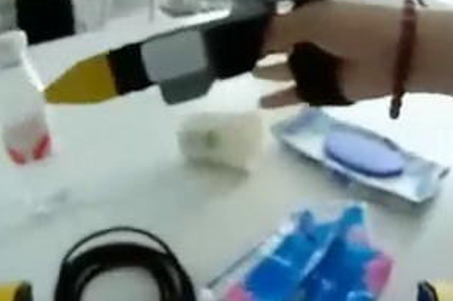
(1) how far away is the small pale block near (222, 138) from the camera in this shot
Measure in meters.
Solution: 0.326 meters
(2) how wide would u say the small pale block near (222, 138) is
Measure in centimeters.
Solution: 5.7 centimeters
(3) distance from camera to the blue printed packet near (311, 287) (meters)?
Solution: 0.210 meters
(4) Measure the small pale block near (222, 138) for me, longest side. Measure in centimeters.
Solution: 8.8 centimeters
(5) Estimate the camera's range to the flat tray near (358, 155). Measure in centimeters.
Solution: 37.0 centimeters
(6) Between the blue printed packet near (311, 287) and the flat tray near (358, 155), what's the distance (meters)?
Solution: 0.208 meters
